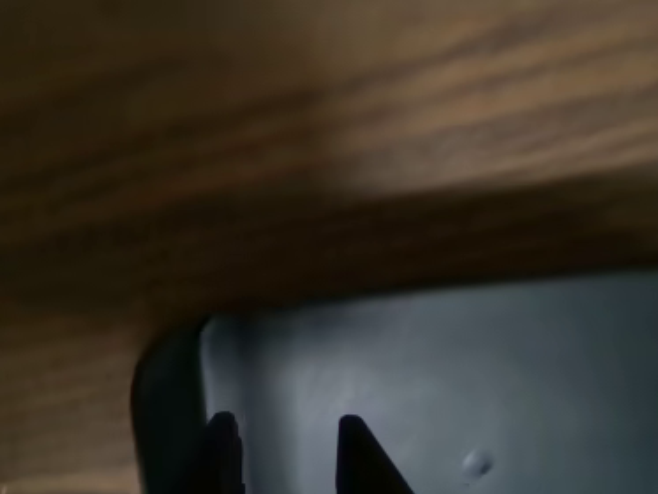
(1) does the spot at pixel [611, 272] sit further than 80 mm away from the lens
Solution: yes
(2) Quick check: how far is the black rectangular plastic tray at [531, 380] from the spot at pixel [62, 64]? Reply in plain English.
Solution: About 170 mm, straight-line.
(3) The black rectangular plastic tray at [531, 380] is how far from the camera? Reply in plain English.
Solution: Around 182 mm.
(4) Between the spot at pixel [611, 272] and the spot at pixel [290, 224], what's the distance? Reply in plain English.
Solution: My estimate is 101 mm.
